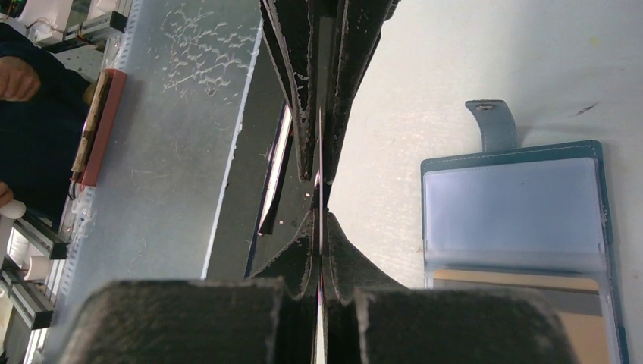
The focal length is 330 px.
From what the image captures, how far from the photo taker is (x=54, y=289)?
583mm

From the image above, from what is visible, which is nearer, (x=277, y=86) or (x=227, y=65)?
(x=277, y=86)

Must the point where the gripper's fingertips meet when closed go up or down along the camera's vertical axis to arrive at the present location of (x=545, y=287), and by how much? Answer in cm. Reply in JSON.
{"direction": "down", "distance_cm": 4.2}

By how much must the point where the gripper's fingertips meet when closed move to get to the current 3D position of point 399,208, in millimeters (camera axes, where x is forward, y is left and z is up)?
(100, -59, -3)

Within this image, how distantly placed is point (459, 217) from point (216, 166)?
270 millimetres

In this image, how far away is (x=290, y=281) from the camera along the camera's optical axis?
0.07 m

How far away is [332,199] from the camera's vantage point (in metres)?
0.28

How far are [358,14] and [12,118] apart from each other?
1009 mm

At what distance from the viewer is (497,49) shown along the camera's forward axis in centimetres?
22.8

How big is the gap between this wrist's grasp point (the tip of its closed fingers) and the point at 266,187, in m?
0.19

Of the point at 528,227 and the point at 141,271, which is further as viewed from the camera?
the point at 141,271

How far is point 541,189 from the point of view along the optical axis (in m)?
0.19

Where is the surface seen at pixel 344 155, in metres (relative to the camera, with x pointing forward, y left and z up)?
(0.286, -0.018, 0.024)

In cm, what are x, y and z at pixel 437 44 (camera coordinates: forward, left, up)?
(25.4, -8.9, 10.8)

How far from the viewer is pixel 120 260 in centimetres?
46.4

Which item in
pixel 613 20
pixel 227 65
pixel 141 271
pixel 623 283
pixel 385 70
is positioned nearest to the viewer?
pixel 623 283

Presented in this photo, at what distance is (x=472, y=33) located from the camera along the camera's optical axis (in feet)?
0.79

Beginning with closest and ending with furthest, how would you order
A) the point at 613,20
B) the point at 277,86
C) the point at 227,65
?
the point at 613,20 → the point at 277,86 → the point at 227,65

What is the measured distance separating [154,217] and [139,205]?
0.05 m

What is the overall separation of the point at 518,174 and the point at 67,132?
1.04 meters

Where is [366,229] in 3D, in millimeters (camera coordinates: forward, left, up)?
(262, -34, -38)

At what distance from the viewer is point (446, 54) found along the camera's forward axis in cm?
24.9

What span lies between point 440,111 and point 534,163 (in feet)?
0.25

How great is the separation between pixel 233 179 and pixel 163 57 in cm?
27.5

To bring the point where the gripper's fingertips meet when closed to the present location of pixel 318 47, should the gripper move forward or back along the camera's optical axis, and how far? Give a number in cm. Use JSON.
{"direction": "back", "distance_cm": 4.3}

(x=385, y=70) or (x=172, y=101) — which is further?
(x=172, y=101)

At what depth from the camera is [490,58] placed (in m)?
0.23
